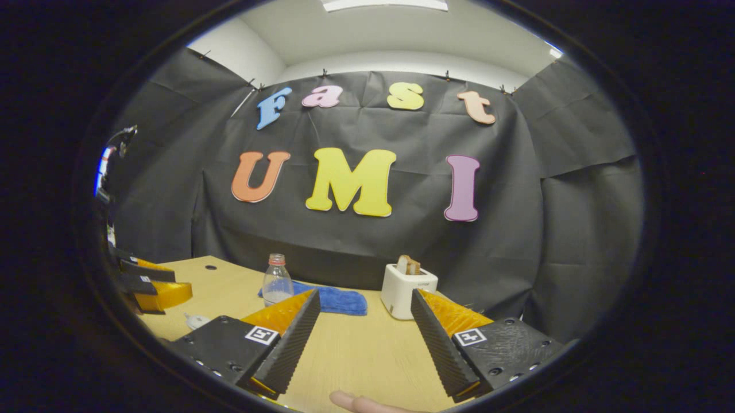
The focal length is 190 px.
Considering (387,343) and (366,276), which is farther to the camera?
(366,276)

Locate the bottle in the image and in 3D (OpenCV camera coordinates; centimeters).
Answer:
[277,281], at (-17.0, 14.7, 28.5)

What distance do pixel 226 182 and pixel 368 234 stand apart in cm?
87.0

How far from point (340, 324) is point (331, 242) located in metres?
0.375

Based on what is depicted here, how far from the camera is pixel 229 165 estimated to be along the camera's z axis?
823 mm

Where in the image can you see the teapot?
(197, 319)

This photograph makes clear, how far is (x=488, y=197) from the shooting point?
2.068 feet

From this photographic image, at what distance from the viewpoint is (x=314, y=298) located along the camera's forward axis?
0.431ft

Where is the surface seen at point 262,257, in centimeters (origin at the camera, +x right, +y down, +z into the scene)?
(-49.0, 24.1, 72.0)

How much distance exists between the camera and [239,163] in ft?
2.721

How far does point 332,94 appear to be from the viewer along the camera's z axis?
846 mm

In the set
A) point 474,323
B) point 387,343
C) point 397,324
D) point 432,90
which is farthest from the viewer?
point 432,90

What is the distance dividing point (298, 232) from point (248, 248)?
305 mm

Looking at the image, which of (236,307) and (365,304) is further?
(365,304)

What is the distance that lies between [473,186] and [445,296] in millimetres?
538

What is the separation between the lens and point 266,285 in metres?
0.284

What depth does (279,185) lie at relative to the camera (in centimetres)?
77.3

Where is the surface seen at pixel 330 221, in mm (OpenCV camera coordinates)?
(-155, 45, 729)

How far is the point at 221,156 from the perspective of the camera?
83.5 centimetres
